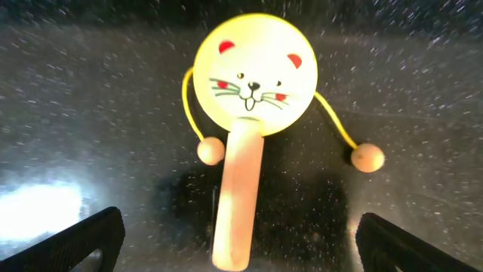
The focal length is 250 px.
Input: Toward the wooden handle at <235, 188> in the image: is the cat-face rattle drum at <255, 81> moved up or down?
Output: down
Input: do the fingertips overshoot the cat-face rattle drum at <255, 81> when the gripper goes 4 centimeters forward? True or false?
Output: True
